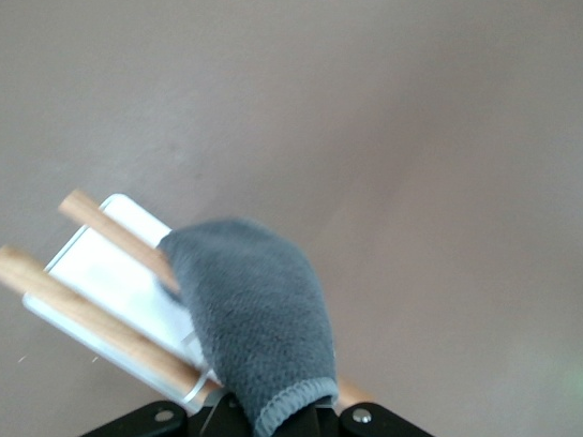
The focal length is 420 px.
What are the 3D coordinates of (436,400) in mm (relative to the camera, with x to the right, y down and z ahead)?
(145, 182, 412)

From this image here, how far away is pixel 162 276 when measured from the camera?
253mm

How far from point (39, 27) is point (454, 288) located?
45.0 centimetres

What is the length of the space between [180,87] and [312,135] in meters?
0.128

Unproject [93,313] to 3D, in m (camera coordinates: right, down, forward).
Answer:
(-0.100, 0.048, 0.213)

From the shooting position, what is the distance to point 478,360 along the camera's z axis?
0.432 m

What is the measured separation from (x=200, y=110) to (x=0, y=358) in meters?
0.245

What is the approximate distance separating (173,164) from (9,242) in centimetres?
13.5

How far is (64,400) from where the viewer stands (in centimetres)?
31.5

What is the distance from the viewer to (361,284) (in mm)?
400

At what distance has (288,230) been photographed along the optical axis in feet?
1.256

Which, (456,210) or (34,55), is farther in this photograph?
(456,210)

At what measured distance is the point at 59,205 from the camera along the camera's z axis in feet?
1.074

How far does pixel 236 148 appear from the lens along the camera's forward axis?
0.375m

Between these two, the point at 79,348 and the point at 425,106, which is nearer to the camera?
the point at 79,348

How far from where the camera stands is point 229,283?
0.494 ft

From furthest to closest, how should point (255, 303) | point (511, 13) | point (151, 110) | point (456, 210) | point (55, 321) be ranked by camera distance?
point (511, 13) → point (456, 210) → point (151, 110) → point (55, 321) → point (255, 303)
